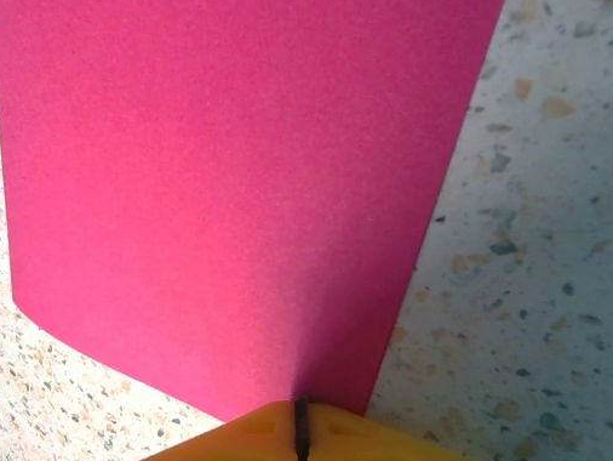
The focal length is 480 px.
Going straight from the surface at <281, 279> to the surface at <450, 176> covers 34 mm.
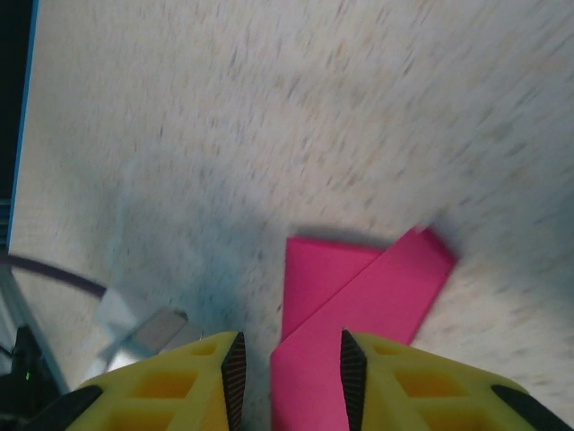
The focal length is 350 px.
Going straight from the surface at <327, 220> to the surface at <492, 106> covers 79 mm.
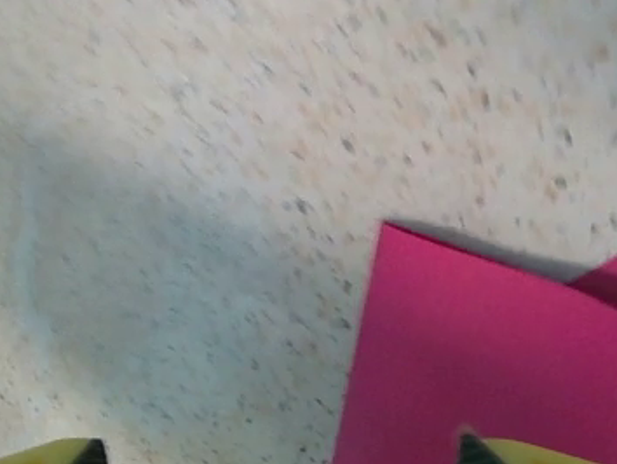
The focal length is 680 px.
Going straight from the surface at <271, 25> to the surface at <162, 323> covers 126 mm.
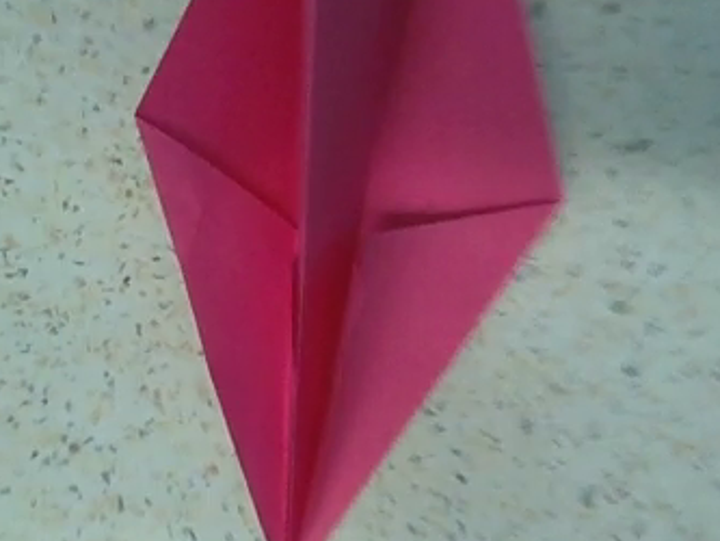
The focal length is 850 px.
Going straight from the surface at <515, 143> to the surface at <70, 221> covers 127 mm.
